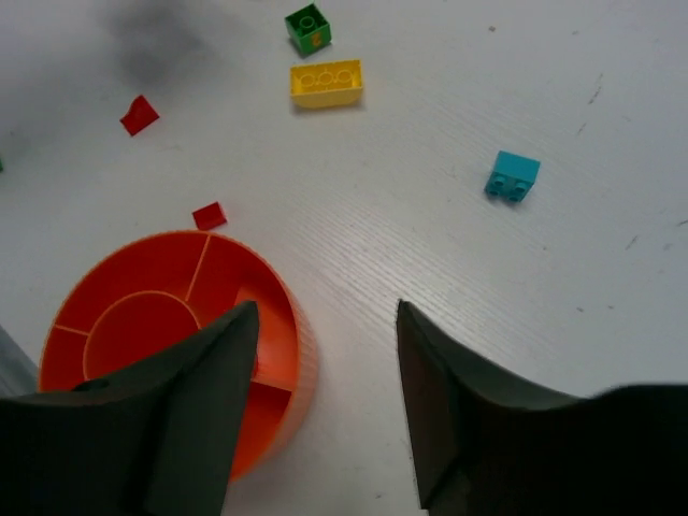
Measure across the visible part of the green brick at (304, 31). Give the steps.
Actual size ~ 3.5 cm
Edge pixels: (291, 39), (325, 20)
Size in pixels = sqrt((325 - 291)**2 + (39 - 20)**2) = 39 px
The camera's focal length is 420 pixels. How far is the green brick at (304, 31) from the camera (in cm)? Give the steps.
Distance from the camera = focal length * actual size / size in pixels = 420 * 3.5 / 39 = 37.7 cm
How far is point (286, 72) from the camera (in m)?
0.394
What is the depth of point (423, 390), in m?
0.103
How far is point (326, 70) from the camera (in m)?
0.368
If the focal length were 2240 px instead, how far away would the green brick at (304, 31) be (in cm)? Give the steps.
Distance from the camera = focal length * actual size / size in pixels = 2240 * 3.5 / 39 = 201.0 cm
